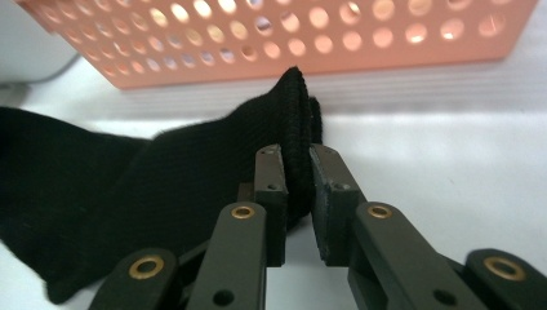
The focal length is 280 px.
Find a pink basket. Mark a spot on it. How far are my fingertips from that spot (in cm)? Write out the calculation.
Where the fingertips would meet: pixel (294, 171), depth ≈ 11.2 cm
Pink basket: pixel (158, 41), depth ≈ 17.6 cm
Ahead = object depth − fingertip depth = 17.6 − 11.2 = 6.4 cm
Right of the fingertips ≈ -8.1 cm
Down from the fingertips ≈ -7.8 cm
Total distance = √(ahead² + right² + down²) = √(6.4² + (-8.1)² + (-7.8)²) = 12.9 cm
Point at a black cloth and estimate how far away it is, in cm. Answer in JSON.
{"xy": [107, 195], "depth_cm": 14.6}
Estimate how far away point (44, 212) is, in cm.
16.1
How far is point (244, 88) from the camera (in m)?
0.18
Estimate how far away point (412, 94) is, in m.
0.14
